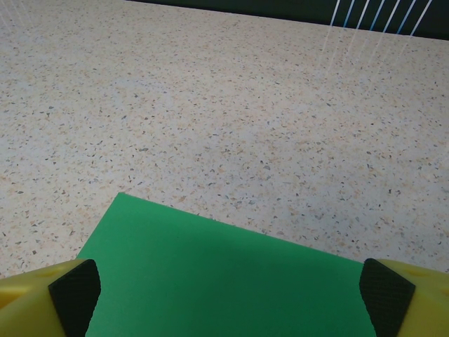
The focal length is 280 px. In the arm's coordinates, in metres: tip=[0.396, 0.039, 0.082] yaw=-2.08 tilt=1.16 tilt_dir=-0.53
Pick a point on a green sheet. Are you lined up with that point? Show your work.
Green sheet: at (183, 274)
Where the gripper would land if it went straight down: (223, 321)
Gap right in the picture ≈ -0.024 m
Gap up in the picture ≈ 0.026 m
Picture right, in the arm's axes = (cos(yaw), sin(yaw)) = (cos(-2.08), sin(-2.08)) = (-0.487, -0.873)
Picture up, in the arm's axes = (-sin(yaw), cos(yaw)) = (0.873, -0.487)
Move = gap right × picture right + gap up × picture up = -0.024 × (-0.487, -0.873) + 0.026 × (0.873, -0.487) = (0.034, 0.008) m
Goal = tip + move = (0.396, 0.039) + (0.034, 0.008) = (0.430, 0.047) m
Distance to move = √(0.034² + 0.008²) = 0.035 m
Lined up (within 0.02 m)? 0.035 ≥ 0.02, so no
